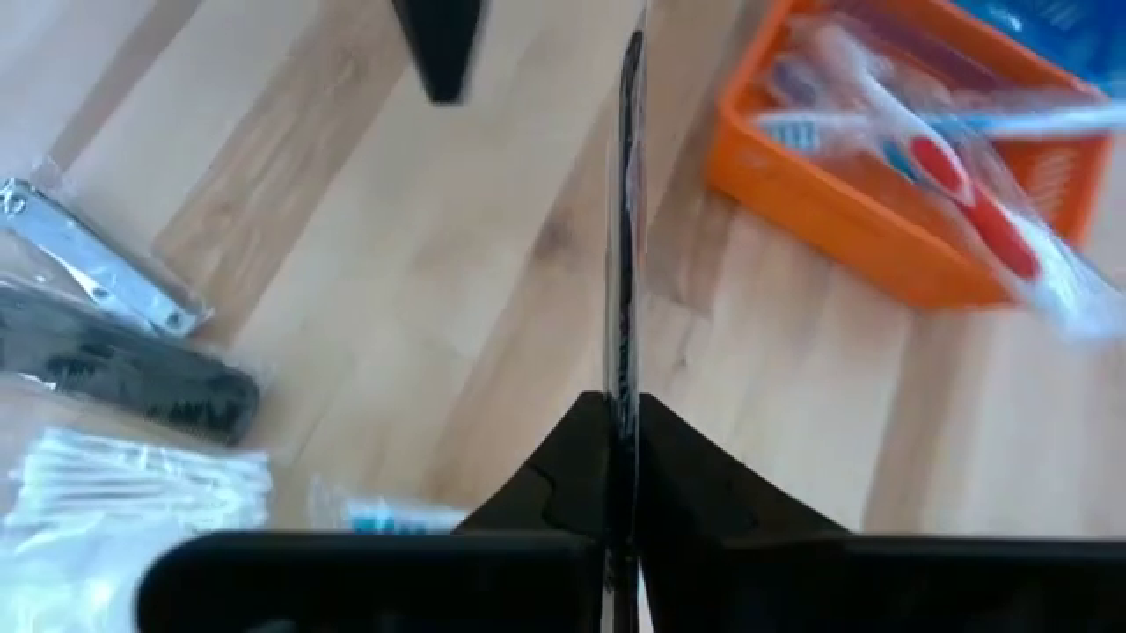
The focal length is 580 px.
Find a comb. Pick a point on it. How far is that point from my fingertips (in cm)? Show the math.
Where the fingertips would meet: at (618, 415), depth ≈ 10.9 cm
Comb: at (73, 350), depth ≈ 20.3 cm
Ahead = object depth − fingertip depth = 20.3 − 10.9 = 9.4 cm
Right of the fingertips ≈ -18.6 cm
Down from the fingertips ≈ -0.7 cm
Straight-line distance = √(ahead² + right² + down²) = √(9.4² + (-18.6)² + (-0.7)²) = 20.9 cm
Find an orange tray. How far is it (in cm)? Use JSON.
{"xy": [850, 210], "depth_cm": 22.4}
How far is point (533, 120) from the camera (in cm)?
26.2
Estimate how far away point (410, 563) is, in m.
0.04
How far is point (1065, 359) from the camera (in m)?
0.28
